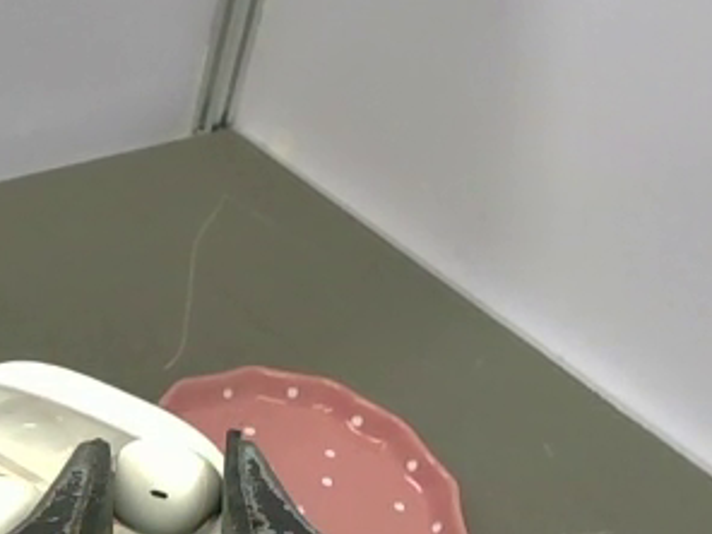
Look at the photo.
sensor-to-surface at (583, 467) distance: 25.8 inches
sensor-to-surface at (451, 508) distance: 21.6 inches
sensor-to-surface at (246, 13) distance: 34.8 inches
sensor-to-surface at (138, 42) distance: 32.4 inches
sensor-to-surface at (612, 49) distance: 27.7 inches
